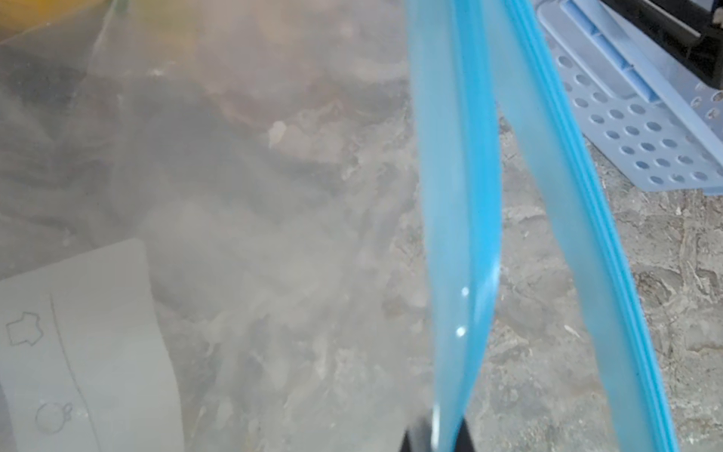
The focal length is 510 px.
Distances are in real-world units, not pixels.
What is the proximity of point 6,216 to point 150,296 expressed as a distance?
0.056 m

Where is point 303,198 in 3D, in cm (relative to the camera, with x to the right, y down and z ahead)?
(-2.5, -1.3, 24.2)

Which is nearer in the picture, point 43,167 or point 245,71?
point 43,167

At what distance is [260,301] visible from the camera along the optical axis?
0.234 m

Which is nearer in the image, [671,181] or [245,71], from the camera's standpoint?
[245,71]

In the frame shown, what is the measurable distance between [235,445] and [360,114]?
144 millimetres

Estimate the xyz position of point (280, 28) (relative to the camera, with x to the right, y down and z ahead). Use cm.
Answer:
(-3.7, -8.9, 23.9)

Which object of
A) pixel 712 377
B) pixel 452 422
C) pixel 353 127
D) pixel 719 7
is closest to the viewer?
pixel 452 422

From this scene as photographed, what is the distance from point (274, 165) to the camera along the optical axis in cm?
23.8

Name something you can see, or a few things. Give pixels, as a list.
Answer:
- clear zip-top bag (210,250)

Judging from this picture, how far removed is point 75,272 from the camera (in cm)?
21.2

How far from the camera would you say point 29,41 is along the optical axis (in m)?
0.207

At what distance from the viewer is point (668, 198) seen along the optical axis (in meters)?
0.327

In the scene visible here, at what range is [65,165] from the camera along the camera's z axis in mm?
211

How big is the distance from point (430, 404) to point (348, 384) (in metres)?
0.043

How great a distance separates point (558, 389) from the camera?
0.286 metres

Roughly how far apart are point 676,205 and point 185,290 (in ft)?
1.021

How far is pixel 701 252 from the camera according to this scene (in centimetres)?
33.6
